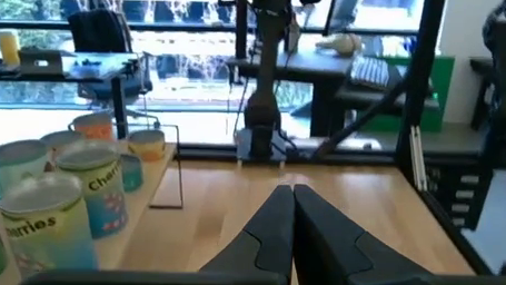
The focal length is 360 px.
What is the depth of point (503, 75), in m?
0.876
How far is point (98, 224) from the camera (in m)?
0.404
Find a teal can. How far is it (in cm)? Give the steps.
Pixel: (132, 174)
Edges: (131, 154), (133, 191)
Size in the image = sqrt((133 - 131)^2 + (191 - 154)^2) = 37 px
Physical size: about 5.7 cm
Depth = focal length * physical size / size in the image = 360 * 5.7 / 37 = 55.5 cm
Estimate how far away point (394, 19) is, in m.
3.414
